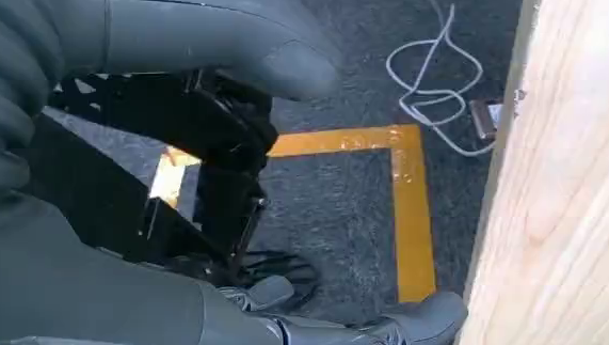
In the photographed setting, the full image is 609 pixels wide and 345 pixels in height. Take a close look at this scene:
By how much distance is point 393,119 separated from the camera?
103.9 cm

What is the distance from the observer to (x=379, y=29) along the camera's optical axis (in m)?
1.262

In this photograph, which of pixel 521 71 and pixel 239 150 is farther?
pixel 239 150

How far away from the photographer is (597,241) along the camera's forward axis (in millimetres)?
241

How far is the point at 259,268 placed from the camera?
32.35 inches

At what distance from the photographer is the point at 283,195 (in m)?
0.947

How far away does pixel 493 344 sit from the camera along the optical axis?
374 millimetres

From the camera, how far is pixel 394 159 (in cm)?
96.7

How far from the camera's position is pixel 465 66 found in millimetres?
1115

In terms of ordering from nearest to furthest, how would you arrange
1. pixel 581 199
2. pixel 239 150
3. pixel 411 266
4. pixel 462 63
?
pixel 581 199 < pixel 239 150 < pixel 411 266 < pixel 462 63

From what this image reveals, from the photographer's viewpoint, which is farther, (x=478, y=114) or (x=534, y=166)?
(x=478, y=114)

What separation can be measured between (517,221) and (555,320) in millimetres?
154

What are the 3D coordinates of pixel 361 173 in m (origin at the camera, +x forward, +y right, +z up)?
(0.955, 0.119, -0.003)

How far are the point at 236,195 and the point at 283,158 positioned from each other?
19.94 inches

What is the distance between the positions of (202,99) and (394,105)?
28.85 inches

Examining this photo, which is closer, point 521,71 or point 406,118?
point 521,71

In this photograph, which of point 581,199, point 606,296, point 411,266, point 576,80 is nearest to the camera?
point 576,80

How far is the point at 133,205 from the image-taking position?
0.316m

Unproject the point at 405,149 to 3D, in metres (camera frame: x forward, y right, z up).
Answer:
(0.979, 0.219, 0.050)

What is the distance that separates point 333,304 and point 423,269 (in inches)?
6.76

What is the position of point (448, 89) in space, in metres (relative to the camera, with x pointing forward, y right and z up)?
(1.074, 0.343, 0.197)

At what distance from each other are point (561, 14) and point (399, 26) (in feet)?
3.887
